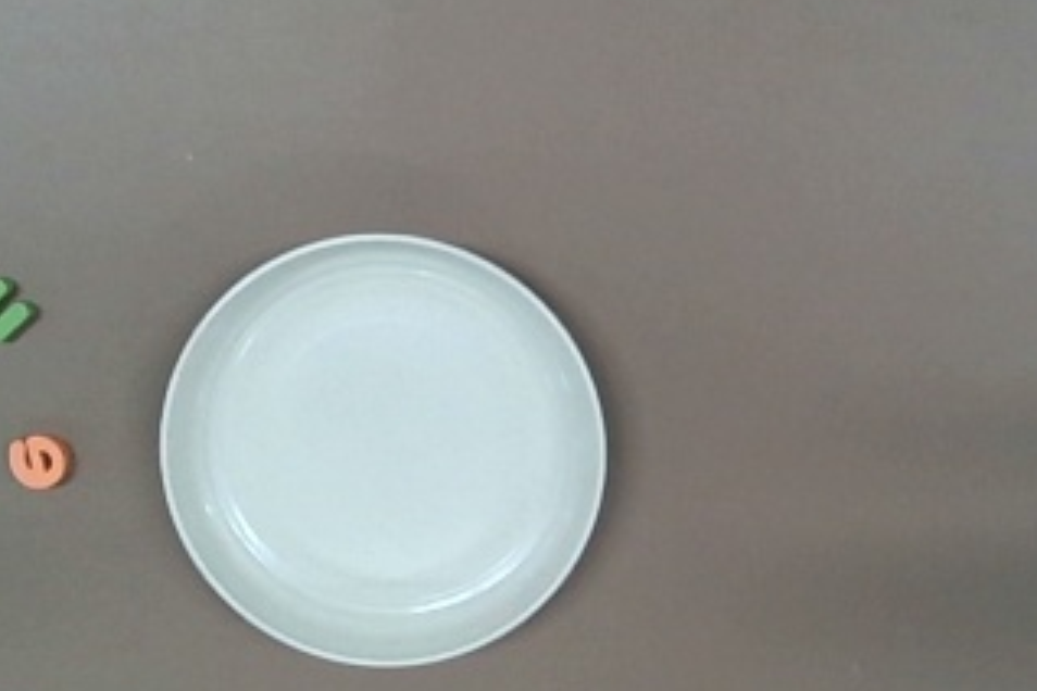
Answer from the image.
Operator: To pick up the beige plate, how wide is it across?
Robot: 20.1 cm.
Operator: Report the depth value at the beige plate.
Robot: 58.3 cm.
